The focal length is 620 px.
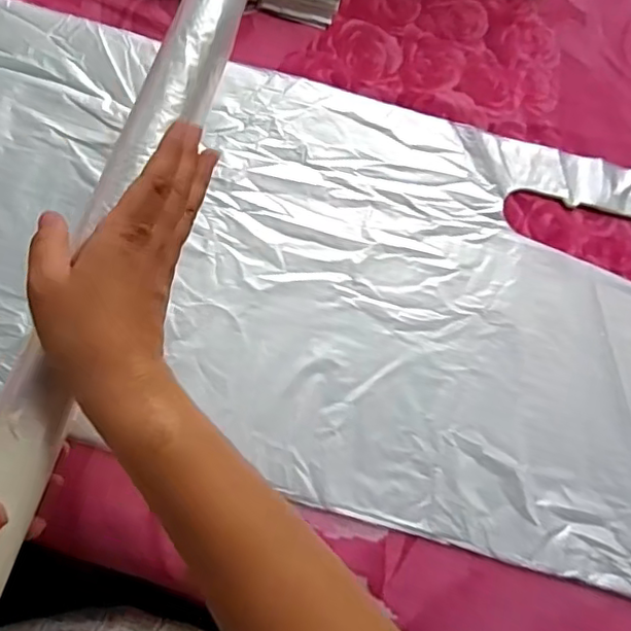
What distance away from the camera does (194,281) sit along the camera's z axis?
43.9 centimetres

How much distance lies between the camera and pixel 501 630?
43.8cm

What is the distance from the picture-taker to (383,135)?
19.67 inches

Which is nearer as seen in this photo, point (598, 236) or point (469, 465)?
point (469, 465)

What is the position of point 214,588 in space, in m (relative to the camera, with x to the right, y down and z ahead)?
(-0.048, 0.121, 0.300)

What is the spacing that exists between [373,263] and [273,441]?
0.485 feet

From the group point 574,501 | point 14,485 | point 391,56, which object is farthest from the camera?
point 391,56

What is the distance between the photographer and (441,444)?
0.455 metres

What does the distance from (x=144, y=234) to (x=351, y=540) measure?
9.61 inches

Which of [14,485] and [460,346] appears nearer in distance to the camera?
[14,485]

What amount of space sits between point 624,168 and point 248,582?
1.443 ft

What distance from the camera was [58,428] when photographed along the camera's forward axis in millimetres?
319

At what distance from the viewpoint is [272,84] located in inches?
19.00

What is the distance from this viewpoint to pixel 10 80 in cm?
43.3

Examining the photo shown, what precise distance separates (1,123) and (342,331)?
300 mm

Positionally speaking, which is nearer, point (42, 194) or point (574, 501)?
point (42, 194)

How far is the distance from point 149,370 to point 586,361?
335mm

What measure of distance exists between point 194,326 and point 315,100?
21.0 cm

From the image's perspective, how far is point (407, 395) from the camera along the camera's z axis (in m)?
0.457

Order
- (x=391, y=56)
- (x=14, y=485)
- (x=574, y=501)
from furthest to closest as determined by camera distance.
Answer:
(x=391, y=56) > (x=574, y=501) > (x=14, y=485)

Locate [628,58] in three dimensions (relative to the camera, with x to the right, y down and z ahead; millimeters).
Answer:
(282, -236, 576)

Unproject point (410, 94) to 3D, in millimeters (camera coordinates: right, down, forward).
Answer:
(79, -187, 513)

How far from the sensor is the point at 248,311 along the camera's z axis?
1.458ft
